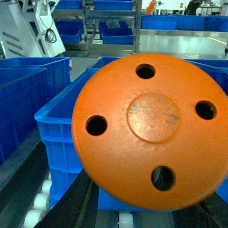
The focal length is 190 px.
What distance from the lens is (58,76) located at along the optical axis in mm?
875

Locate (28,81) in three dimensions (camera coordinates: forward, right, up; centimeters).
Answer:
(51.9, -23.3, 9.0)

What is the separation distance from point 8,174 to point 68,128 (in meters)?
0.200

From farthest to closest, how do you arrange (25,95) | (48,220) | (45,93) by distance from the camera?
(45,93)
(25,95)
(48,220)

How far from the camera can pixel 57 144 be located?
0.843ft

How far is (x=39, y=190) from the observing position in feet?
1.229

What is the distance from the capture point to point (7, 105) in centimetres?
41.3

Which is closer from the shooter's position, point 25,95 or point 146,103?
point 146,103

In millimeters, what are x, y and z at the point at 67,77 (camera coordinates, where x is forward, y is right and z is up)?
(1021, -246, 196)

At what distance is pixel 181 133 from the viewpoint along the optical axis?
0.233ft

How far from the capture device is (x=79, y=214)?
64 millimetres

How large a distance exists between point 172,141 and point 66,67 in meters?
1.001

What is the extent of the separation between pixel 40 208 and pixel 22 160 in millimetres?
115

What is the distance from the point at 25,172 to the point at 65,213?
0.374 meters

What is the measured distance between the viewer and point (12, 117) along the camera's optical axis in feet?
1.432

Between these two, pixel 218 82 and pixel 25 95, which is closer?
pixel 25 95

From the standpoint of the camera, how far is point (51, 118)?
0.244 metres

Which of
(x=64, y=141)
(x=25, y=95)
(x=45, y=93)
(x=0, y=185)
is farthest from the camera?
(x=45, y=93)

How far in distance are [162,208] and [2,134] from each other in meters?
0.413

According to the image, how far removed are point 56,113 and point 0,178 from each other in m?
0.167

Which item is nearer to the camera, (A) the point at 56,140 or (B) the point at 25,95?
(A) the point at 56,140

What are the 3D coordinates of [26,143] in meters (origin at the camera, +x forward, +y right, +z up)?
(0.457, -0.210, -0.071)

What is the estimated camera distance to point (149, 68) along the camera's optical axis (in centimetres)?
7.8
